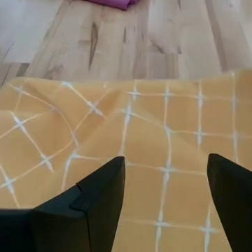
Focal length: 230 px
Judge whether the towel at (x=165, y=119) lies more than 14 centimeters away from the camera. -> Yes
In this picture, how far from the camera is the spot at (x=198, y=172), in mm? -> It's about 174 millimeters away.
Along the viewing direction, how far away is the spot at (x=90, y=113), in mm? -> Close to 216 millimeters.
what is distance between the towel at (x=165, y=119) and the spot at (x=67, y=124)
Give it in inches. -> Best guess: 3.5 inches.
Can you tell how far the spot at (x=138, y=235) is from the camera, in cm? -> Somewhere near 15.4 centimeters.
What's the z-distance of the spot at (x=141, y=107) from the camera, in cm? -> About 21.7 centimeters from the camera.
